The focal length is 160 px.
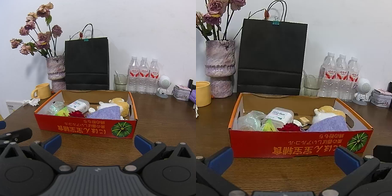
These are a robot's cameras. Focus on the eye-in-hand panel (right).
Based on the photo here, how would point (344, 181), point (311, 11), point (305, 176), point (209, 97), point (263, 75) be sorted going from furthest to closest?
point (311, 11)
point (263, 75)
point (209, 97)
point (305, 176)
point (344, 181)

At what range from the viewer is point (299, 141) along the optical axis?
308 mm

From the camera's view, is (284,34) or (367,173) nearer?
(367,173)

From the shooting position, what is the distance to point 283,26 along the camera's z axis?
0.563 m

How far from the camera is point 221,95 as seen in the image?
0.605 m

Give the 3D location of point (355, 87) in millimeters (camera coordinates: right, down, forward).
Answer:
(308, -55, 758)

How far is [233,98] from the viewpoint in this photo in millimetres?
626

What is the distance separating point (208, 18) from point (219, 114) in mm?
324

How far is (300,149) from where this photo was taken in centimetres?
31.8

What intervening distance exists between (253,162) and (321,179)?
140 mm

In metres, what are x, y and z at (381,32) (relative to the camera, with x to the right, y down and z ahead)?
(0.477, -0.364, 0.724)

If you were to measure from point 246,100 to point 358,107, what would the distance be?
50.3 cm

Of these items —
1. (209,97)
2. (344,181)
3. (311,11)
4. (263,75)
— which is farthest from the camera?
(311,11)

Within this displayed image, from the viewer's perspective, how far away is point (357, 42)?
0.728 m

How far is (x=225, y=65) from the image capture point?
0.564m

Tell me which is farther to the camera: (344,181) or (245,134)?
(245,134)

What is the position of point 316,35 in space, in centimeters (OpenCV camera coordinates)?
(10.8, -28.9, 69.2)

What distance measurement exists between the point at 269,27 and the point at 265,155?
1.506ft

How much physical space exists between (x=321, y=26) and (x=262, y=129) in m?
0.564

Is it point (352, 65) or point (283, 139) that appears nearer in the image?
point (283, 139)

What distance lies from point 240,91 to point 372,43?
693mm

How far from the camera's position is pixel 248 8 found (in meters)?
0.607

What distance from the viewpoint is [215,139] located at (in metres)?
0.346
